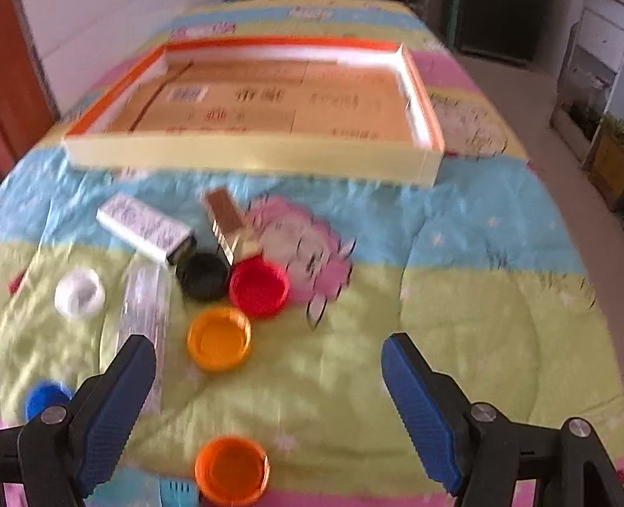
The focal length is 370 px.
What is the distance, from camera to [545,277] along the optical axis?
20.2 centimetres

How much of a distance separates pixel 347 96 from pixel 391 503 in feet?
1.07

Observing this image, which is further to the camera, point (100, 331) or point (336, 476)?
point (100, 331)

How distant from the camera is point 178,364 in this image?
0.16 m

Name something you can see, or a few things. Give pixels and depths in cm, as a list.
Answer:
- crinkled cloth (454, 302): 19.2 cm

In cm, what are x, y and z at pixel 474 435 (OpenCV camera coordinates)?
(3.8, 4.2, 7.1)

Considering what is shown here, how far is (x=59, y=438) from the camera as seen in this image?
58 millimetres

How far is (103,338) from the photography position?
17.1 cm

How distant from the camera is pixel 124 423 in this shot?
79mm

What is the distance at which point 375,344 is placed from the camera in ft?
0.57

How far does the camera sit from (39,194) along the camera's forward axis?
0.24 metres

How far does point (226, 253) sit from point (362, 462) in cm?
12.5

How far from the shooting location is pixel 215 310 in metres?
0.17

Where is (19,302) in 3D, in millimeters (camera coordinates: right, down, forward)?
(-186, 34, 178)

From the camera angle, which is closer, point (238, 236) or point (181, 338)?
point (181, 338)

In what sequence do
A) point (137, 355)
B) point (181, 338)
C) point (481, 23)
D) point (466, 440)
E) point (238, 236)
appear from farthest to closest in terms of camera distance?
point (481, 23)
point (238, 236)
point (181, 338)
point (137, 355)
point (466, 440)

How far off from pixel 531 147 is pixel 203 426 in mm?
1543

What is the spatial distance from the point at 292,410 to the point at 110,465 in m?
0.10
